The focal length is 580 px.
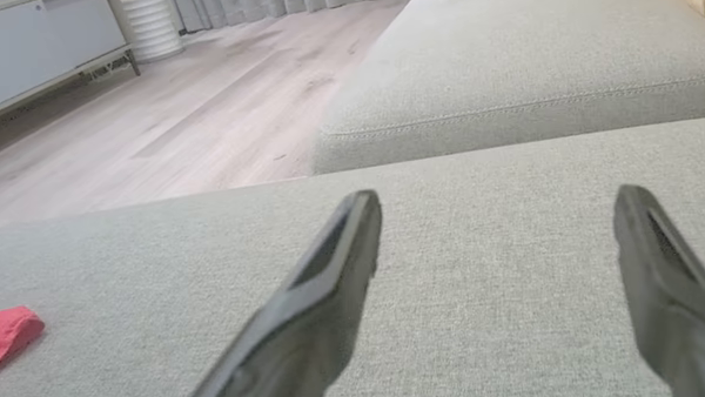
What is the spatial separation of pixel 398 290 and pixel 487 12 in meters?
0.719

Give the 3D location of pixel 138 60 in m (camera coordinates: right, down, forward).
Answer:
(-1.152, -0.768, 3.486)

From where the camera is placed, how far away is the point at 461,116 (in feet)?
2.168

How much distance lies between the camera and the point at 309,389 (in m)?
0.078

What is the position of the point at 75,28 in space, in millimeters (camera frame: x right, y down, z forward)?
(-1219, -771, 2889)

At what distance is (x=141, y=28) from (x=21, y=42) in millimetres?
848

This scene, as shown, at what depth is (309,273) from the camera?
0.092 meters

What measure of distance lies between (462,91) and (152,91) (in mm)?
2403

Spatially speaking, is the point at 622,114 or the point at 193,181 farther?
the point at 193,181

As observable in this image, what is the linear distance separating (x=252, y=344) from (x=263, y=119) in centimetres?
198.3

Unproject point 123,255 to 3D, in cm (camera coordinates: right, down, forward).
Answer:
(-15.8, 3.9, 46.1)

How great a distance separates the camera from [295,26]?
3507 mm

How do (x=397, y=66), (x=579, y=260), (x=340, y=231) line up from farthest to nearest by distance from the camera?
(x=397, y=66)
(x=579, y=260)
(x=340, y=231)

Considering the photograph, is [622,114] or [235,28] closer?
[622,114]

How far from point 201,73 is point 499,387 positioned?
113.13 inches

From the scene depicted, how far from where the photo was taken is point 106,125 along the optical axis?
8.098 feet

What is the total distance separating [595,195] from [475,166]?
0.112m

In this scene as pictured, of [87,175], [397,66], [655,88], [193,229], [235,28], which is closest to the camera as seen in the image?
[193,229]

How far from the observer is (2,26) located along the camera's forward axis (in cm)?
254.6

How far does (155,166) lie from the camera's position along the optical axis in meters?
1.862

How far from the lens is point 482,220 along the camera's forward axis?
34.7cm

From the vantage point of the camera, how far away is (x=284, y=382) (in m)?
0.075

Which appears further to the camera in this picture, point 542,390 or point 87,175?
point 87,175
